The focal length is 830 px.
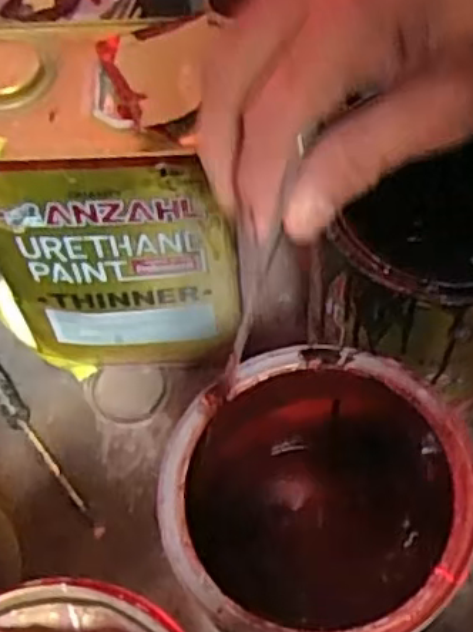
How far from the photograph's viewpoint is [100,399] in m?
0.652

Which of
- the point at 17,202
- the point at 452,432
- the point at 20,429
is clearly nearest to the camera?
the point at 452,432

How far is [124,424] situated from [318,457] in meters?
0.154

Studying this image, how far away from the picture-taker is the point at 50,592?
38.4 centimetres

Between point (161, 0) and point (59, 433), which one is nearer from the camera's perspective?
point (59, 433)

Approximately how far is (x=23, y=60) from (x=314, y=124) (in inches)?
10.29

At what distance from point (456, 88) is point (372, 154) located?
0.113 feet

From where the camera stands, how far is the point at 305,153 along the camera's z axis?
0.284 meters

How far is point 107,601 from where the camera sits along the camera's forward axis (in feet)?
1.260

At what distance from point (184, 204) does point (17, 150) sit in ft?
0.311

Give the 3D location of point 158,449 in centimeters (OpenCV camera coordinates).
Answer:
(-5.9, 10.1, 63.1)

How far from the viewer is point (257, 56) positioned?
0.287 m

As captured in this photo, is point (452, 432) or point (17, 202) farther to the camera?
point (17, 202)

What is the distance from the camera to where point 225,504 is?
0.569m

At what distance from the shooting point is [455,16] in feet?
0.863

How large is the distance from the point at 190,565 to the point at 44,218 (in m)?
0.214

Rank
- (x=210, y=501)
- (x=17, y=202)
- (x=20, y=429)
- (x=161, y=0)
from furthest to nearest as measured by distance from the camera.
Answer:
(x=161, y=0) → (x=20, y=429) → (x=210, y=501) → (x=17, y=202)

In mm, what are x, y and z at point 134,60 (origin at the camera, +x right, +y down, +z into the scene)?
(-56, -140, 469)

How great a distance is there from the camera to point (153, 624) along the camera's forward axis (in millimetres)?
380

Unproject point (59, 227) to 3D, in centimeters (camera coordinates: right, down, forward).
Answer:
(-10.3, -5.2, 49.4)

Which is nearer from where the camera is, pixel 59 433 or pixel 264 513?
pixel 264 513

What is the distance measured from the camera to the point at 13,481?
621mm

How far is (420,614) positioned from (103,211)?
27.8 cm
